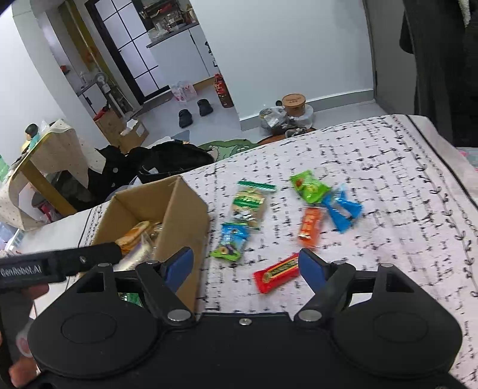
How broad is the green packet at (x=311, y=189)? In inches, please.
Around 1.2 in.
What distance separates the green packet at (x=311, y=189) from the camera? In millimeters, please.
Around 295 mm.
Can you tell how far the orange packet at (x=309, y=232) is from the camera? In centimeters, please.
Around 25.9 cm.
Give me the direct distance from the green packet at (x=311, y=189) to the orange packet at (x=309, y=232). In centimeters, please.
Around 6.5 cm.
